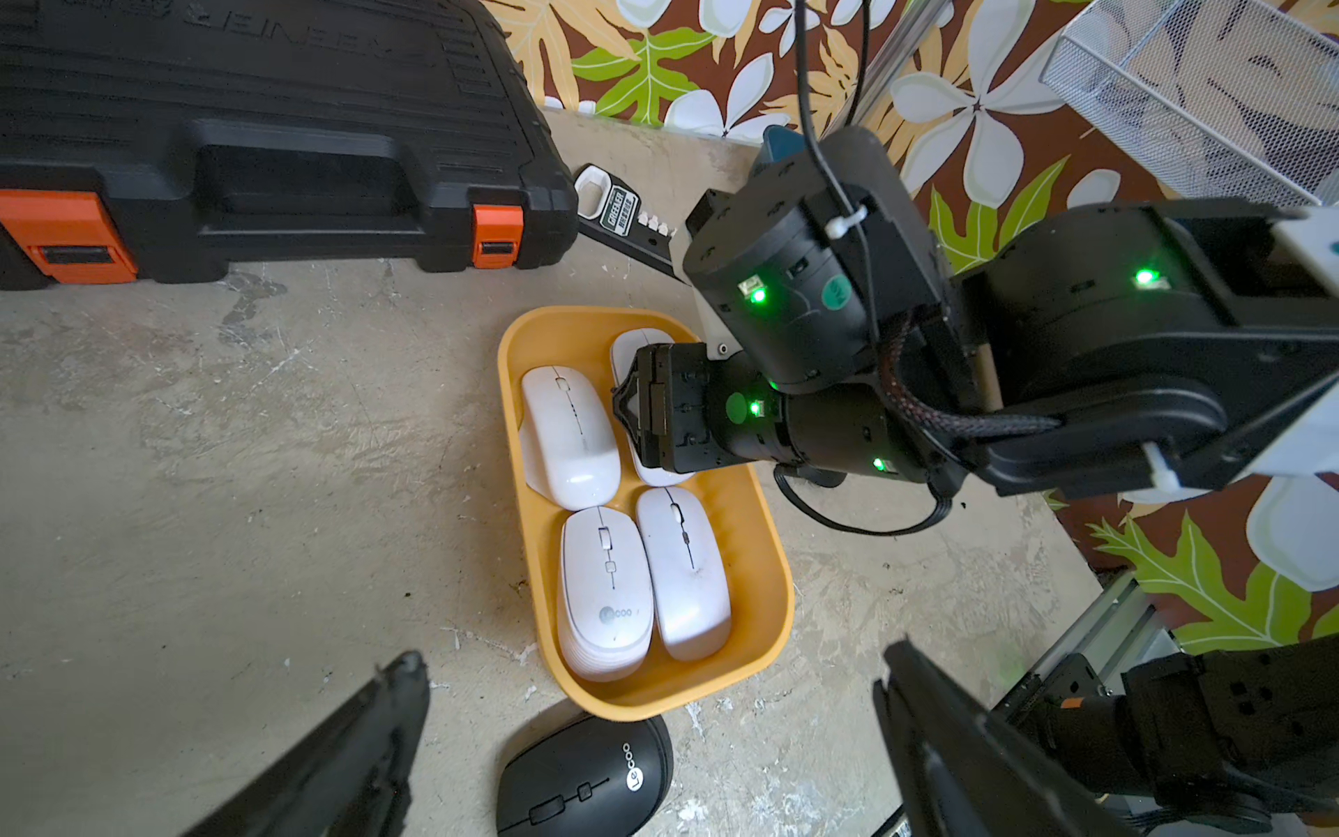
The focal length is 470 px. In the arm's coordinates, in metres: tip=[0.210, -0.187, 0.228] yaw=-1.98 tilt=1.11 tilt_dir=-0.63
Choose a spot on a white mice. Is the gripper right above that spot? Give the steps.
White mice: pixel (569, 448)
Where the gripper would land: (505, 724)
Gap right in the image ≈ 0.009 m
Gap up in the image ≈ 0.147 m
Image right, in the arm's axes = (cos(yaw), sin(yaw)) = (cos(-1.98), sin(-1.98)) = (-0.398, -0.917)
Image up, in the arm's axes = (-sin(yaw), cos(yaw)) = (0.917, -0.398)
Move = gap right × image right + gap up × image up = 0.009 × (-0.398, -0.917) + 0.147 × (0.917, -0.398) = (0.131, -0.067) m
New position = tip + move = (0.210, -0.187) + (0.131, -0.067) = (0.341, -0.254) m
Distance to move = √(0.131² + (-0.067)²) = 0.147 m
Lined up (within 0.02 m)? 0.147 ≥ 0.02, so no
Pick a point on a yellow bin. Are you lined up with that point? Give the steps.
Yellow bin: pixel (565, 335)
Where the gripper would land: (505, 724)
Gap right in the image ≈ -0.007 m (measured parallel to the ground, though from here the point appears right of the landing spot)
Gap up in the image ≈ 0.229 m
Image right, in the arm's axes = (cos(yaw), sin(yaw)) = (cos(-1.98), sin(-1.98)) = (-0.398, -0.917)
Image up, in the arm's axes = (-sin(yaw), cos(yaw)) = (0.917, -0.398)
Move = gap right × image right + gap up × image up = -0.007 × (-0.398, -0.917) + 0.229 × (0.917, -0.398) = (0.213, -0.085) m
New position = tip + move = (0.210, -0.187) + (0.213, -0.085) = (0.423, -0.272) m
Distance to move = √(0.213² + (-0.085)²) = 0.229 m
Lined up (within 0.02 m)? 0.229 ≥ 0.02, so no
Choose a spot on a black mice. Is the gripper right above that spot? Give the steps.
Black mice: pixel (588, 782)
Where the gripper would land: (505, 724)
Gap right in the image ≈ 0.041 m
Gap up in the image ≈ -0.025 m
Image right, in the arm's axes = (cos(yaw), sin(yaw)) = (cos(-1.98), sin(-1.98)) = (-0.398, -0.917)
Image up, in the arm's axes = (-sin(yaw), cos(yaw)) = (0.917, -0.398)
Move = gap right × image right + gap up × image up = 0.041 × (-0.398, -0.917) + (-0.025) × (0.917, -0.398) = (-0.039, -0.028) m
New position = tip + move = (0.210, -0.187) + (-0.039, -0.028) = (0.171, -0.215) m
Distance to move = √((-0.039)² + (-0.028)²) = 0.048 m
Lined up (within 0.02 m)? 0.048 ≥ 0.02, so no
